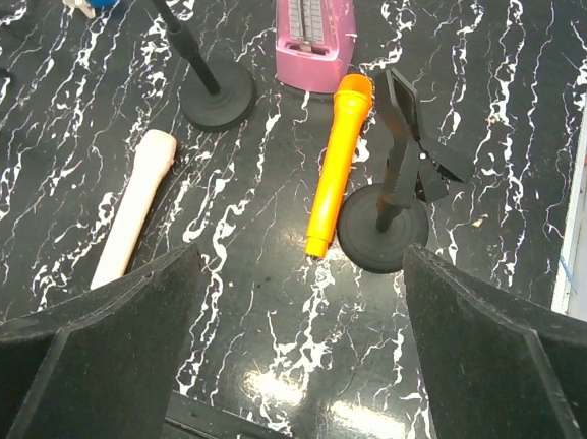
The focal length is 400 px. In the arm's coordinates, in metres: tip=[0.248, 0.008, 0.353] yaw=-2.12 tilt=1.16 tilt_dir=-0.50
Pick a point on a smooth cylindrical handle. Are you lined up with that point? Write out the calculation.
Smooth cylindrical handle: at (354, 98)
Going straight down, the gripper lands at: (334, 299)
Offset right in the image: about 0.031 m
Offset up in the image: about 0.236 m
Image right, in the arm's axes = (cos(yaw), sin(yaw)) = (cos(-2.12), sin(-2.12)) = (-0.522, -0.853)
Image up, in the arm's axes = (-sin(yaw), cos(yaw)) = (0.853, -0.522)
Move = offset right * image right + offset up * image up = 0.031 * (-0.522, -0.853) + 0.236 * (0.853, -0.522) = (0.185, -0.150) m
New position = tip + move = (0.248, 0.008) + (0.185, -0.150) = (0.433, -0.142) m
Length of the move = sqrt(0.185^2 + (-0.150)^2) = 0.238 m
Lined up (within 0.02 m)? 0.238 >= 0.02, so no
